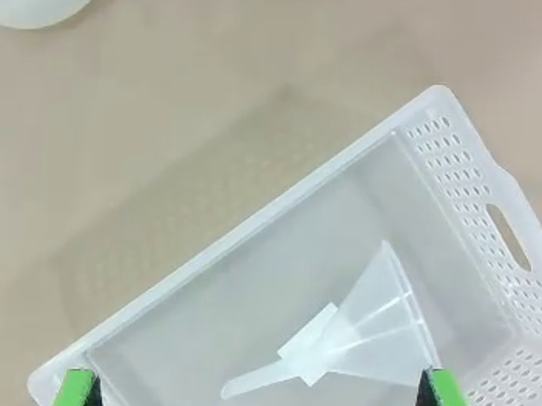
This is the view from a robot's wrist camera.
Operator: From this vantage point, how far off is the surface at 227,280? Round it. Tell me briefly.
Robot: It's about 0.36 m away.
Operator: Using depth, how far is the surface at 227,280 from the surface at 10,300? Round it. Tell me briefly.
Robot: 0.15 m or so.
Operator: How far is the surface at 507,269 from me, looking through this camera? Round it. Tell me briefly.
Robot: 0.36 m.
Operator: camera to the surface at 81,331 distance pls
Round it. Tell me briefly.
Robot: That's 0.35 m.
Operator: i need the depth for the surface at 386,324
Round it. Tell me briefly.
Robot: Roughly 0.38 m from the viewpoint.
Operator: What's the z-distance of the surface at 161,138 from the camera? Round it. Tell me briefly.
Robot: Estimated at 0.35 m.
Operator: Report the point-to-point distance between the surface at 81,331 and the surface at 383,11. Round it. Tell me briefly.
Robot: Estimated: 0.30 m.
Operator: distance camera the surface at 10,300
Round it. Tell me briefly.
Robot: The surface at 10,300 sits about 0.34 m away.
